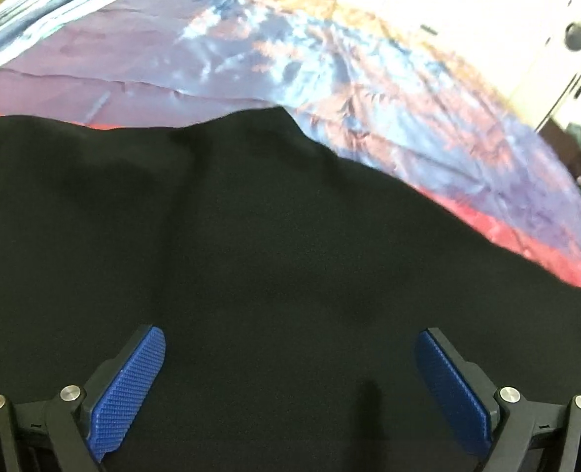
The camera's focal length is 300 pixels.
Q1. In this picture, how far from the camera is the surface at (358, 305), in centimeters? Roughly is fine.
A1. 14 cm

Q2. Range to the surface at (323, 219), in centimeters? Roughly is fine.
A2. 17 cm

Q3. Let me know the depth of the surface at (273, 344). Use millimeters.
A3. 119 mm

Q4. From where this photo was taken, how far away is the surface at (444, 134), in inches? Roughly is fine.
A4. 15 in

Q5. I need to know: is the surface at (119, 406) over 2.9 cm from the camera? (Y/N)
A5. Y

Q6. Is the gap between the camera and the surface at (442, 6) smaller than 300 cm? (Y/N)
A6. Y

